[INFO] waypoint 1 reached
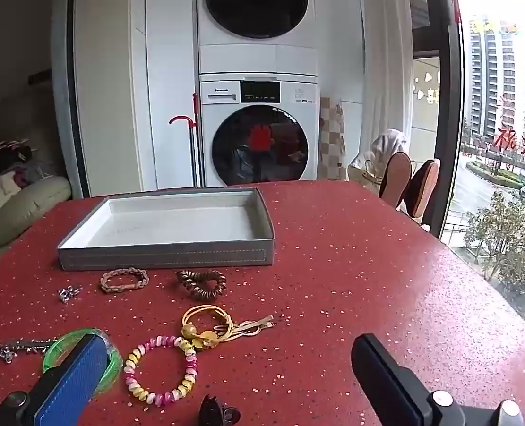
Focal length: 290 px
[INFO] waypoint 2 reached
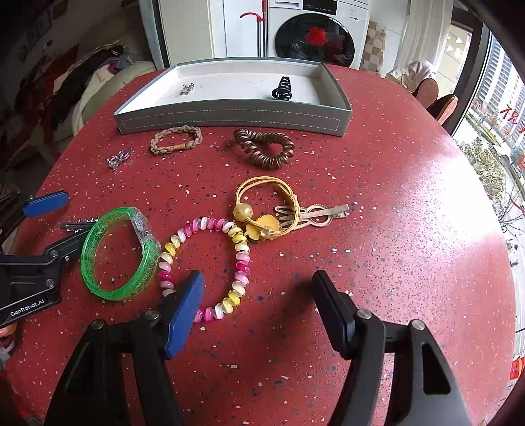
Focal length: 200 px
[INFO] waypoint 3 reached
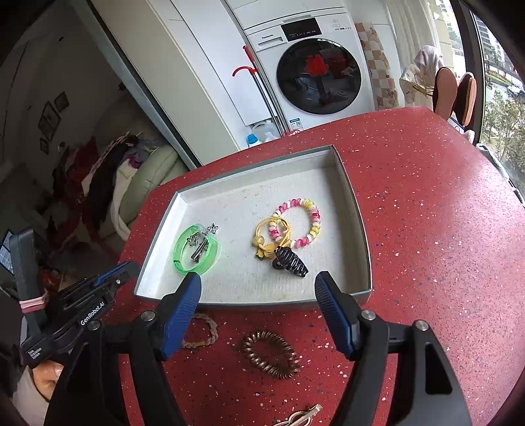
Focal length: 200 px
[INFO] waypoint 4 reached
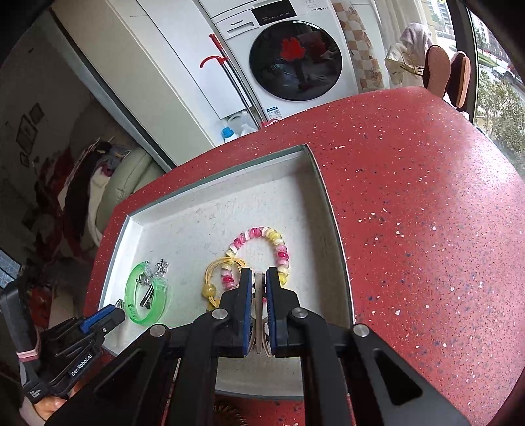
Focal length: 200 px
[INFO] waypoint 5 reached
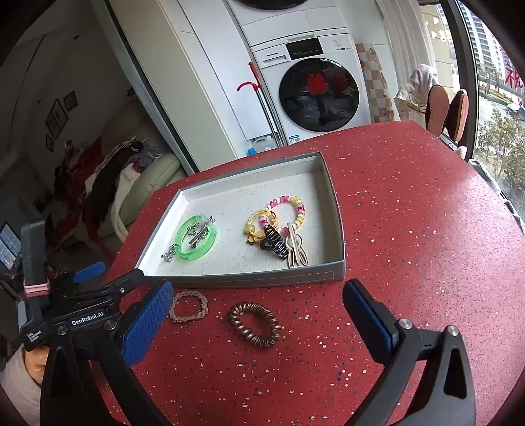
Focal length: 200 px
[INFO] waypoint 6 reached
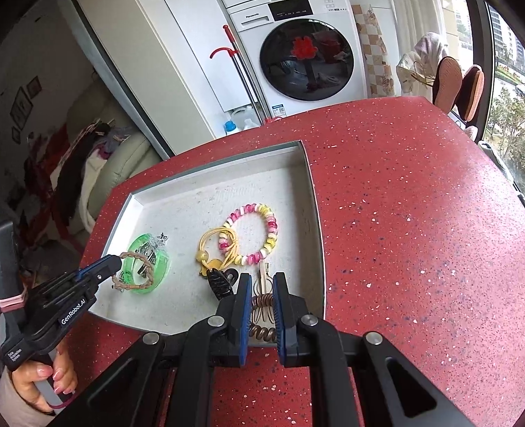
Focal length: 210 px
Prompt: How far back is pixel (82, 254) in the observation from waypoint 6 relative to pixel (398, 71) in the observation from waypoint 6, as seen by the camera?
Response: about 410 mm

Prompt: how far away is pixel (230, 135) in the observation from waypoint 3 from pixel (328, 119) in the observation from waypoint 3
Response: about 622 mm

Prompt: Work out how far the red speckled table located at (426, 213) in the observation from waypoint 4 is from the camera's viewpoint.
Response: about 132 mm

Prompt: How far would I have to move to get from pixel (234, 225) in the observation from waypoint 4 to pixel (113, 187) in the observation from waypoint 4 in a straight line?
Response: about 855 mm

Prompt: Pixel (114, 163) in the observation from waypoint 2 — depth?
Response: about 180 mm

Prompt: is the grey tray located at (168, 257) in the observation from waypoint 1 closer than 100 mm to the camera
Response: no

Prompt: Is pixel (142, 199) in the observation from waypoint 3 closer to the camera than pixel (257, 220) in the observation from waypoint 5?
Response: no

